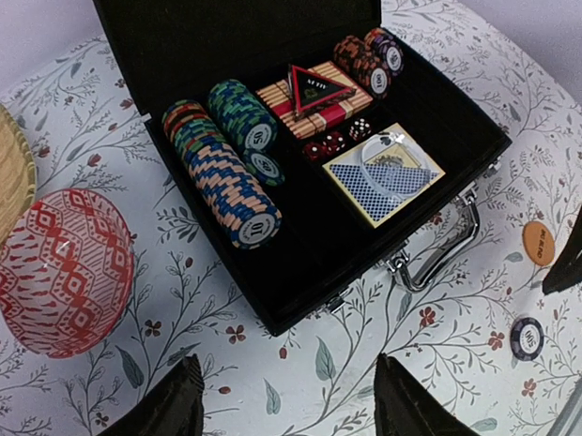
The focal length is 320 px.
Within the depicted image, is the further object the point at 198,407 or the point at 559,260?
the point at 559,260

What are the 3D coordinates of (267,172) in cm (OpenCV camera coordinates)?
(-1.8, -3.4, 24.2)

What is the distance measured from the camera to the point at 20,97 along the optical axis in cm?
29.9

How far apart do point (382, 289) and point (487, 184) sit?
16.6 cm

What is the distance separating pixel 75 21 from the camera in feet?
1.051

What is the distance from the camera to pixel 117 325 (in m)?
0.209

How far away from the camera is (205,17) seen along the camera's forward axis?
0.728 feet

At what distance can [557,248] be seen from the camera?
0.857 ft

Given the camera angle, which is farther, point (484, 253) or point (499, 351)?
point (484, 253)

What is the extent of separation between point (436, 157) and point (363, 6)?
0.205m

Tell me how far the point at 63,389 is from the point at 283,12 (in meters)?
0.384

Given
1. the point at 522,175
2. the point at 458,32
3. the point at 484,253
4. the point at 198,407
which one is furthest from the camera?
the point at 458,32

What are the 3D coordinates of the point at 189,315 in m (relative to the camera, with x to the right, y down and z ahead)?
(-0.074, 0.071, 0.218)

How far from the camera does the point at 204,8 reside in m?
0.217

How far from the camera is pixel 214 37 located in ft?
0.783

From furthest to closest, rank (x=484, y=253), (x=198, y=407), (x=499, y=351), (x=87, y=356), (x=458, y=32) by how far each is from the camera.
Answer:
(x=458, y=32) > (x=484, y=253) > (x=499, y=351) > (x=87, y=356) > (x=198, y=407)

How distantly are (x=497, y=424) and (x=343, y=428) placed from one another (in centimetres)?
13.9

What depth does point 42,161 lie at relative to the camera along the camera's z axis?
0.856 ft

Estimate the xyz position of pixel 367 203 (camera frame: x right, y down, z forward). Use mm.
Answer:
(58, -10, 236)

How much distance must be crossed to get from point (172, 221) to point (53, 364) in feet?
0.523

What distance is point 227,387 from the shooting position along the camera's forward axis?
0.199 metres

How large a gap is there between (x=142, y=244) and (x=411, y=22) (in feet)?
1.537
